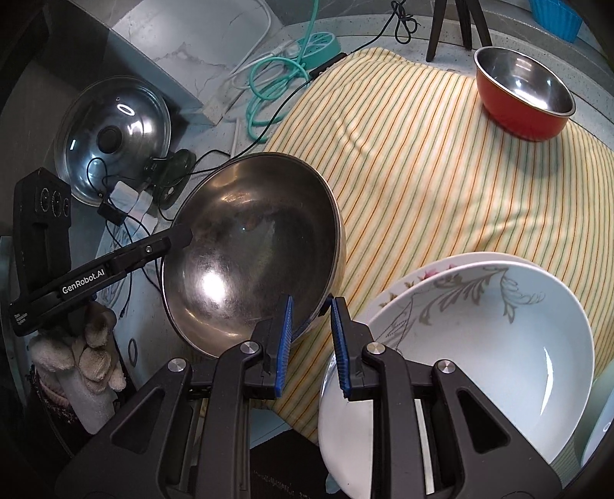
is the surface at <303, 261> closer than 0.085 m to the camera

No

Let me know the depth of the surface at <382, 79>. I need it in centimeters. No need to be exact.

23 cm

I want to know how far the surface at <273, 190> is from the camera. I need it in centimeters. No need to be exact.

17 cm

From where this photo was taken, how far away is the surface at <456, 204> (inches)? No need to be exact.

6 in

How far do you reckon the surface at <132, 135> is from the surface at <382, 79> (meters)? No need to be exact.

0.50 m

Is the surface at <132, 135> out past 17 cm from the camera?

Yes

